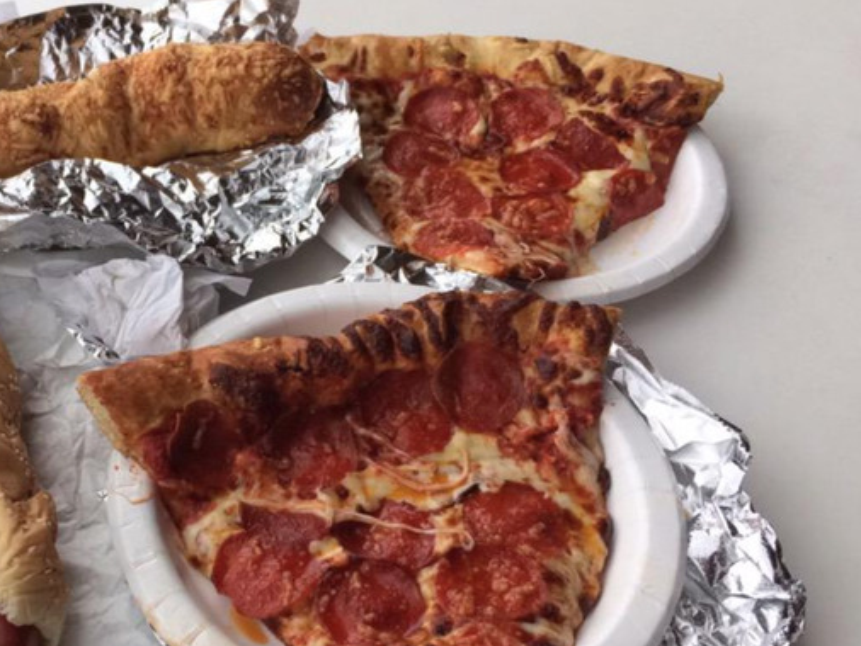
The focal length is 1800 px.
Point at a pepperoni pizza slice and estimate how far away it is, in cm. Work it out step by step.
Pixel: (509, 143)
Edges: (363, 130), (676, 157)
Size in pixels = √((676 − 363)² + (157 − 130)²) = 314 px
Real size ≈ 16.6 cm
Distance from the camera = focal length × real size / size in pixels = 1800 × 16.6 / 314 = 95.2 cm
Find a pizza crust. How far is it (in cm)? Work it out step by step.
Pixel: (324, 359)
Edges: (89, 405), (615, 308)
Size in pixels = √((615 − 89)² + (405 − 308)²) = 535 px
Real size ≈ 23.6 cm
Distance from the camera = focal length × real size / size in pixels = 1800 × 23.6 / 535 = 79.4 cm
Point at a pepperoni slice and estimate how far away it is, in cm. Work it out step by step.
Pixel: (490, 583)
Edges: (434, 583), (547, 585)
Size in pixels = √((547 − 434)² + (585 − 583)²) = 113 px
Real size ≈ 4.6 cm
Distance from the camera = focal length × real size / size in pixels = 1800 × 4.6 / 113 = 73.3 cm
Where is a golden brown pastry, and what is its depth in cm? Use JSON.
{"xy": [109, 114], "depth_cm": 90.3}
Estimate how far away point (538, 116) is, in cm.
96.3
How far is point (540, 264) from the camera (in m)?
0.863
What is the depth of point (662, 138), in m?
0.939
